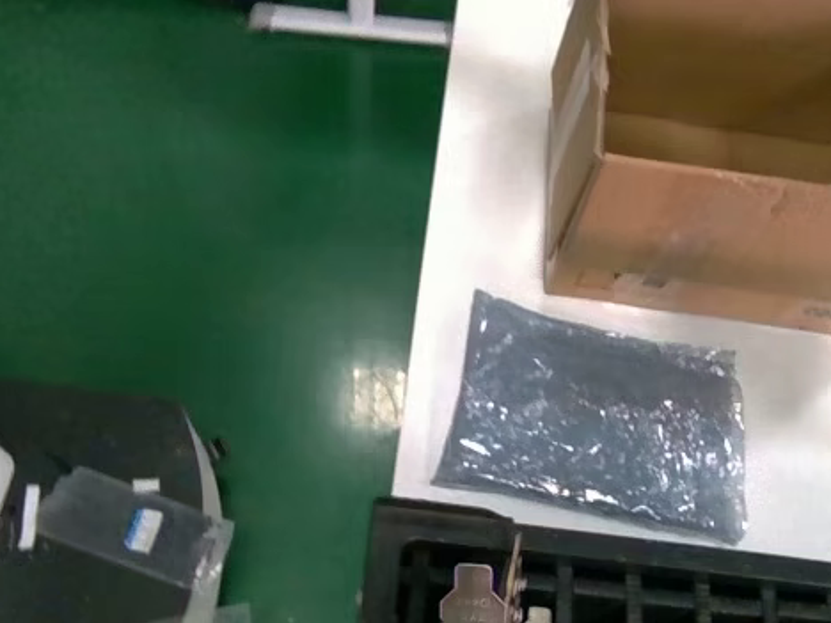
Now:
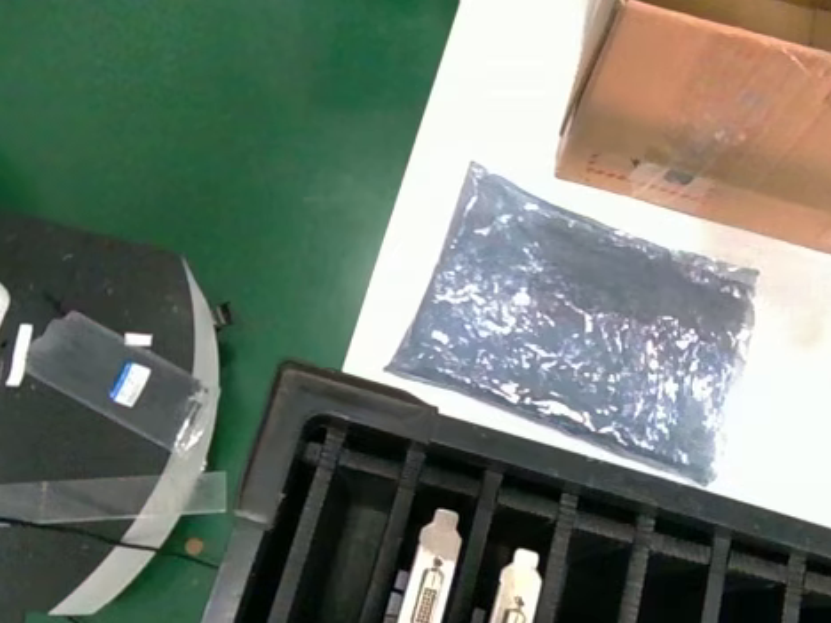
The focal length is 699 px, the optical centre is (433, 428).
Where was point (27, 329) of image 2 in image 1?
[34, 490]
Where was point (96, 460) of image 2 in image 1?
[118, 610]
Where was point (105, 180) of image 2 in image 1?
[84, 336]
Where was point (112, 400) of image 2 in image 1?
[128, 548]
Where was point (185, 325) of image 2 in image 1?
[190, 466]
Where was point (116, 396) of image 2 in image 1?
[131, 544]
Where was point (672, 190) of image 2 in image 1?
[649, 293]
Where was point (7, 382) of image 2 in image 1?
[20, 545]
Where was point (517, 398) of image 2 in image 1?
[556, 492]
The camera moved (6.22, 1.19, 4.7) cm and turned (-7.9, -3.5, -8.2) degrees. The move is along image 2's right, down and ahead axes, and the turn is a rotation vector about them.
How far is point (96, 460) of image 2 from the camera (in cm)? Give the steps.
In image 1: (118, 610)
Lens distortion: small
With the camera's turn undone = (118, 610) rotated by (7.9, 3.5, 8.2) degrees = (159, 466)
Disparity in x = 159 - 96 = 63 px
Pixels from centre = 159 - 433 = -274 px
Depth = (focal length × move right - pixels from centre × move ahead) / disparity = (699 × 6.22 - (-274) × 4.7) / 63 = (4347.78 - (-1287.8)) / 63 = 5635.58 / 63 = 89.5 cm
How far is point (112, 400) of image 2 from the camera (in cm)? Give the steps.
In image 1: (128, 548)
Lens distortion: small
With the camera's turn undone = (128, 548) rotated by (7.9, 3.5, 8.2) degrees = (174, 409)
Disparity in x = 174 - 112 = 62 px
Pixels from centre = 174 - 433 = -259 px
Depth = (focal length × move right - pixels from centre × move ahead) / disparity = (699 × 6.22 - (-259) × 4.7) / 62 = (4347.78 - (-1217.3)) / 62 = 5565.08 / 62 = 89.8 cm
